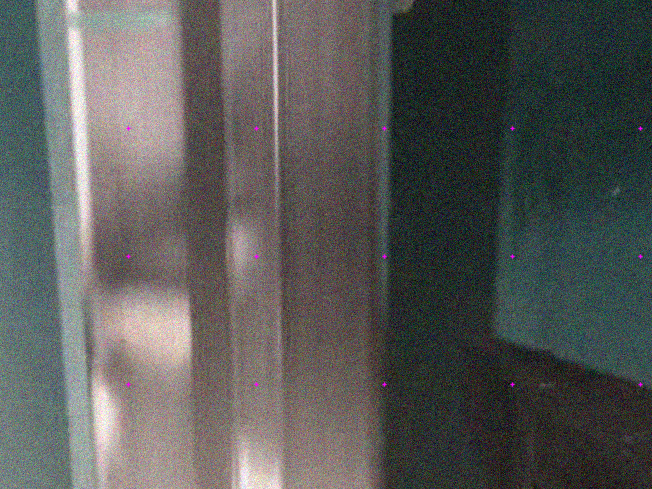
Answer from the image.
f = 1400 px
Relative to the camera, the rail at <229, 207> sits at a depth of 140 mm.
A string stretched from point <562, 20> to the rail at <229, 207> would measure 57 mm.
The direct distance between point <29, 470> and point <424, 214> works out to 66 mm.
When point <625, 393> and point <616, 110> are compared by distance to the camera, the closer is point <625, 393>.
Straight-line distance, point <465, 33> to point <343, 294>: 48 mm.
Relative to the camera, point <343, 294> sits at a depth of 142 mm.
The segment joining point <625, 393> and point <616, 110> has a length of 58 mm.
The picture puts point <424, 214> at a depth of 182 mm.
